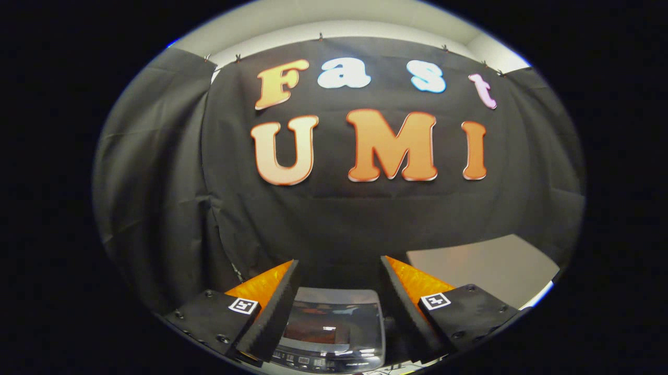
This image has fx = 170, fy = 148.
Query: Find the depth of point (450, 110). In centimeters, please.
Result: ~58.7 cm
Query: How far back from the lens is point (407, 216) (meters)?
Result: ~0.714 m
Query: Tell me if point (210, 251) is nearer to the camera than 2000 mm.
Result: Yep
